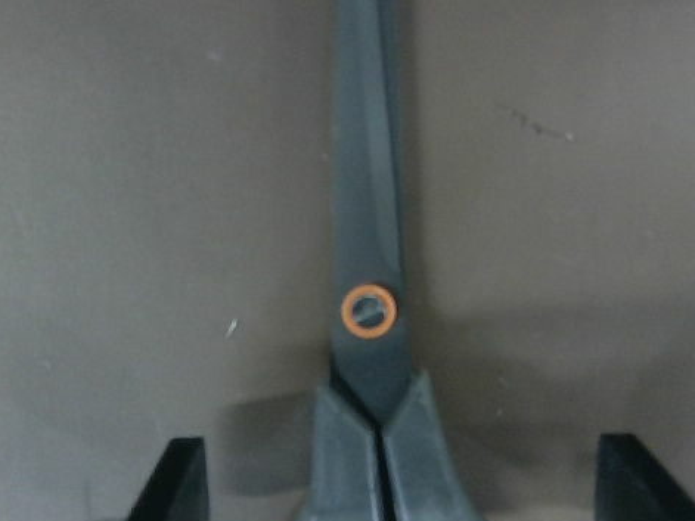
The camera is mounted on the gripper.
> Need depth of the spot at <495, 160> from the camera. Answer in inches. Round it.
5 in
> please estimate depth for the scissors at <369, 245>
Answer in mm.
136 mm
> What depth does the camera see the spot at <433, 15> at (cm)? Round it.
13 cm
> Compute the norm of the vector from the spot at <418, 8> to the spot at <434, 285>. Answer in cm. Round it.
5 cm
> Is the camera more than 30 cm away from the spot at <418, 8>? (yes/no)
No
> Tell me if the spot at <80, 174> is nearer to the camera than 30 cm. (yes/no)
Yes
